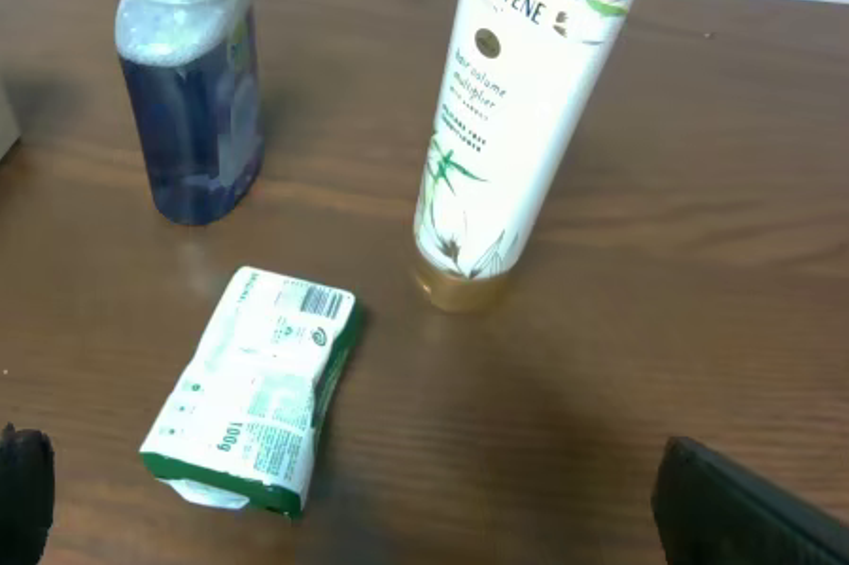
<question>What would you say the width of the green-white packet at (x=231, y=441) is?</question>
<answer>5.1 cm</answer>
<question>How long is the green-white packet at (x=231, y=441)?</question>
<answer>8.8 cm</answer>
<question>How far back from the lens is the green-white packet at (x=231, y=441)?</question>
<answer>19.7 cm</answer>
